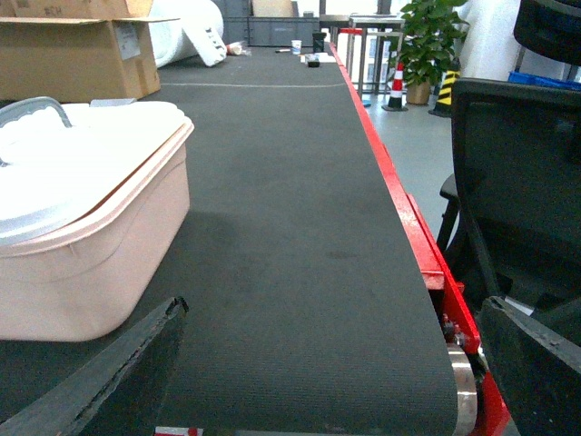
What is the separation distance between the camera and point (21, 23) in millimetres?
1025

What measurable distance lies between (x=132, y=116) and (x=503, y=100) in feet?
2.24

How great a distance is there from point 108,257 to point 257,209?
301mm

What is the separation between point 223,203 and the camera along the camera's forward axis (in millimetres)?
612

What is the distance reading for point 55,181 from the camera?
0.30m

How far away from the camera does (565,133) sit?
70.5 centimetres

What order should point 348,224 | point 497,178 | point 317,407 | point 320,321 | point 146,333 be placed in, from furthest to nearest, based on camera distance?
1. point 497,178
2. point 348,224
3. point 320,321
4. point 317,407
5. point 146,333

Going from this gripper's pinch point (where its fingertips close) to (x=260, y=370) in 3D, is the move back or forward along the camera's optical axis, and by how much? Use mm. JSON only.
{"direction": "forward", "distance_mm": 244}

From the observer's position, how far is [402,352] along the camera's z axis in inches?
14.13

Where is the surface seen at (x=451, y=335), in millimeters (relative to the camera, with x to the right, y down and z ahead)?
(177, 125, 415)

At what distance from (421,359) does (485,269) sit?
1.981ft

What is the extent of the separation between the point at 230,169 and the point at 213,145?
0.15 meters

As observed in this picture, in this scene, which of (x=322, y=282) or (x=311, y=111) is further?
(x=311, y=111)

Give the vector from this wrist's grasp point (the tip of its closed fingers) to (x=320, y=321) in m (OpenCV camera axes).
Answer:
(0.017, 0.078, 0.287)

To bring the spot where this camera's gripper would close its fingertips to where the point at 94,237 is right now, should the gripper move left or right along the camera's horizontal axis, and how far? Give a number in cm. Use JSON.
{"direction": "left", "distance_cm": 17.1}

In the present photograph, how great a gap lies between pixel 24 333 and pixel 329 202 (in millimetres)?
441

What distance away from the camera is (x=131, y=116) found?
0.45 metres

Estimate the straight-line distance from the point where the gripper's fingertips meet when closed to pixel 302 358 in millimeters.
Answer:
273

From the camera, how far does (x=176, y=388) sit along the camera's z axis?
0.34 meters

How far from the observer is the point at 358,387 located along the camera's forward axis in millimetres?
338

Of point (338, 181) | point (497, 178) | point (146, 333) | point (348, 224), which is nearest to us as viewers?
point (146, 333)

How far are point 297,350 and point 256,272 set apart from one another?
125 millimetres

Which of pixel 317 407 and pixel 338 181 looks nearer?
pixel 317 407

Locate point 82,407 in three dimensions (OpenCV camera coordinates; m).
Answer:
(-0.038, 0.032, 0.065)

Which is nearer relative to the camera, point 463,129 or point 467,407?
point 467,407

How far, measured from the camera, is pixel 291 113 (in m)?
1.10

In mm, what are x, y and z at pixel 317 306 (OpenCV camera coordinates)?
(23, 89, 405)
